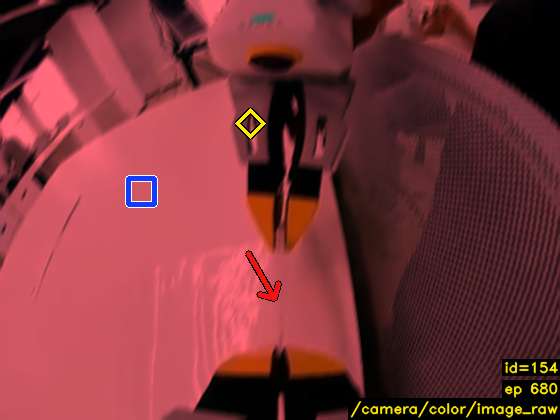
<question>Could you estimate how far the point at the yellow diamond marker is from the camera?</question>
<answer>6.7 inches</answer>
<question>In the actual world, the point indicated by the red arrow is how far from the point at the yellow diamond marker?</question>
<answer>5.7 inches</answer>
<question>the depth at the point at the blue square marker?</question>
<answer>15.6 inches</answer>
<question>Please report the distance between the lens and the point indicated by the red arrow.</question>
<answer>8.3 inches</answer>
